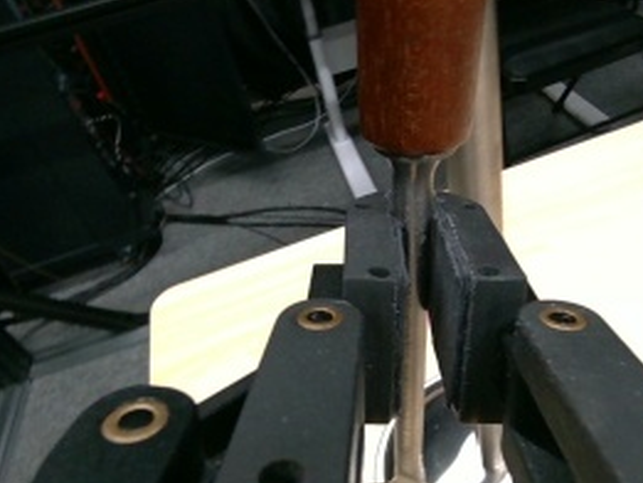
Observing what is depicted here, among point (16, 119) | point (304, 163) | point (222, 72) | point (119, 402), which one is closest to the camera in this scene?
point (119, 402)

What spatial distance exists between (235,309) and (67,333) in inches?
41.30

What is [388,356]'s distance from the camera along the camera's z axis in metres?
0.083

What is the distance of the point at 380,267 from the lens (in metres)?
0.084

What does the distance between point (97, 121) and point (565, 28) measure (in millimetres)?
1268

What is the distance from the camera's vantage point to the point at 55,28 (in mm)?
895

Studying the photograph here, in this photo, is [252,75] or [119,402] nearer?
[119,402]

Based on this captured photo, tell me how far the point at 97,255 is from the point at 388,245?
1496 mm

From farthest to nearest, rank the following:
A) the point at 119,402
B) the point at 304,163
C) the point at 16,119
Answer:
1. the point at 304,163
2. the point at 16,119
3. the point at 119,402

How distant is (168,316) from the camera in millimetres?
481

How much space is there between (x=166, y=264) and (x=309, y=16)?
2.527 ft

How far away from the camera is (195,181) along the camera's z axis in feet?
5.778

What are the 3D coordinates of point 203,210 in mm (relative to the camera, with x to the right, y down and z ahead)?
(-345, -92, 1627)

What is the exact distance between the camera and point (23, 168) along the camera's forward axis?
130.2 centimetres

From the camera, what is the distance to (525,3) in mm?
1309

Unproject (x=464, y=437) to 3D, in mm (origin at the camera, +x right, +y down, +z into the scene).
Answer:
(88, 121, 323)

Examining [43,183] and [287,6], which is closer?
[43,183]

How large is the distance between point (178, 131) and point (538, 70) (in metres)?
1.147

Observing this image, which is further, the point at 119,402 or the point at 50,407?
the point at 50,407

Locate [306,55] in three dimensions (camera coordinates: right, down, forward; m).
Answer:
(-0.046, -0.636, 1.838)

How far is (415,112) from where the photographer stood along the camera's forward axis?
3.54 inches

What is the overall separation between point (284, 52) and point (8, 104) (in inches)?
34.05

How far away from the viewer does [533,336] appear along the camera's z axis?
69mm
